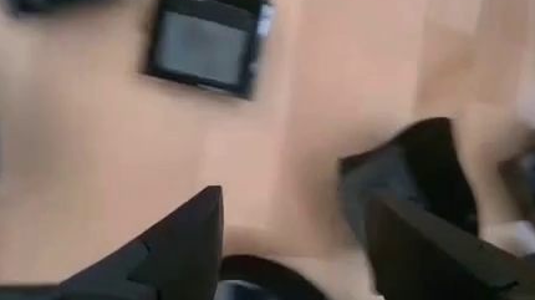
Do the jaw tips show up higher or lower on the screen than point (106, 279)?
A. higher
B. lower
A.

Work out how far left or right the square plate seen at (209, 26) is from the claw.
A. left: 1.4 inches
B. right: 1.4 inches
A.

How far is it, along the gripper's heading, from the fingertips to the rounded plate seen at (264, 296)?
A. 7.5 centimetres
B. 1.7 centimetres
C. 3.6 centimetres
A.

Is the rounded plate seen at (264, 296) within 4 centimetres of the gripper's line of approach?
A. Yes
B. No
B.

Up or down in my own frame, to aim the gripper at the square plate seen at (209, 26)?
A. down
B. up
B.

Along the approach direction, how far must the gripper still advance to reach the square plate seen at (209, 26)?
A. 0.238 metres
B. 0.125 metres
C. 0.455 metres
B.

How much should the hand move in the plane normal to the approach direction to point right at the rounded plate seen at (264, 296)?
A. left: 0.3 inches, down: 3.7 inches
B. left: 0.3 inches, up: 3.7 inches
A.

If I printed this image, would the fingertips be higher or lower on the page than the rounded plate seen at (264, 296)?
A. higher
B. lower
A.

